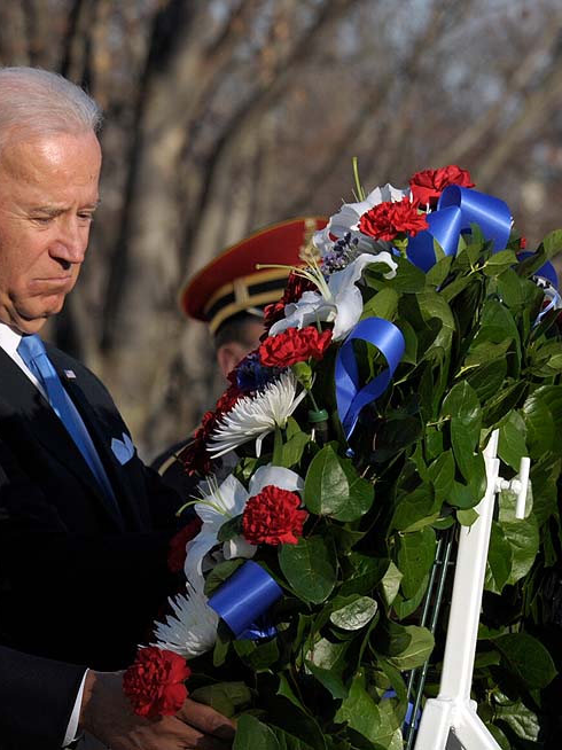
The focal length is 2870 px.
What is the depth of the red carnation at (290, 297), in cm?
487.1
